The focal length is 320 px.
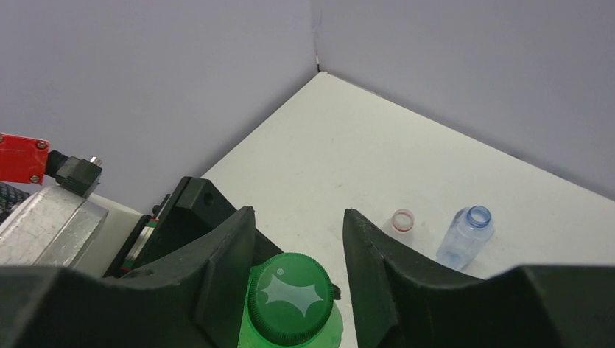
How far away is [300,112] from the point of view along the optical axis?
85.6 centimetres

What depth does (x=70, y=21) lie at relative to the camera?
1.450ft

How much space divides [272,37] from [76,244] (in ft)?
2.339

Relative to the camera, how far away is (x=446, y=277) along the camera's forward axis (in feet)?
0.223

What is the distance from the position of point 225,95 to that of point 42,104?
34.1cm

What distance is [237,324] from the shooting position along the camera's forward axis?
4.41 inches

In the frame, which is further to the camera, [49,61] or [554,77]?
[554,77]

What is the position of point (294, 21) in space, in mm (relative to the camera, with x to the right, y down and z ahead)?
(-30, -371, 773)

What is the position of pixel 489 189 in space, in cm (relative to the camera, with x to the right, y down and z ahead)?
(37.7, 3.1, 66.2)

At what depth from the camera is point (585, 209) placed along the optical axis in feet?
2.007

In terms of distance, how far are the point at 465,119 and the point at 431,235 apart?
0.940ft

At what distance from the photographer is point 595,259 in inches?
22.03

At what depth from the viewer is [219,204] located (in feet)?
0.640

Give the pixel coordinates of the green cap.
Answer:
(293, 296)

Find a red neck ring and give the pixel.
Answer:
(402, 220)

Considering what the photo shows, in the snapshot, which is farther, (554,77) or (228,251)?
(554,77)

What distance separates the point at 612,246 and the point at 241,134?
0.792 meters

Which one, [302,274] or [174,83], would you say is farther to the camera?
[174,83]

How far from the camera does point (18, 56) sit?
418 millimetres
